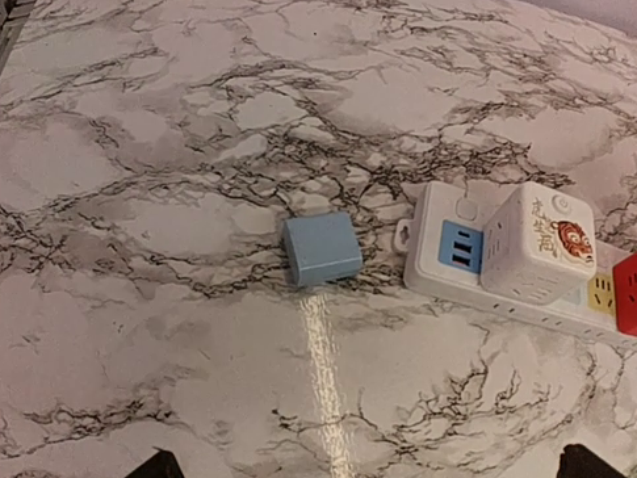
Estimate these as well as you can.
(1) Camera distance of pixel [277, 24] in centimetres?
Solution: 41.2 cm
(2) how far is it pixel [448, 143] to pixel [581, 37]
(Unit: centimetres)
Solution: 36.9 cm
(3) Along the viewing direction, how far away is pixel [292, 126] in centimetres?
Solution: 35.3 cm
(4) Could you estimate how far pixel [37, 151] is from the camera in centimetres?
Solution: 31.0 cm
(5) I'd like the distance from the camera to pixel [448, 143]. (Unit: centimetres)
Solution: 37.0 cm
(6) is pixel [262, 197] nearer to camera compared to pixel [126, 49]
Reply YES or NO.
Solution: YES
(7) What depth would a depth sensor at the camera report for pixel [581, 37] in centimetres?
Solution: 52.0 cm
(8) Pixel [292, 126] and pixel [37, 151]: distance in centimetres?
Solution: 21.4 cm
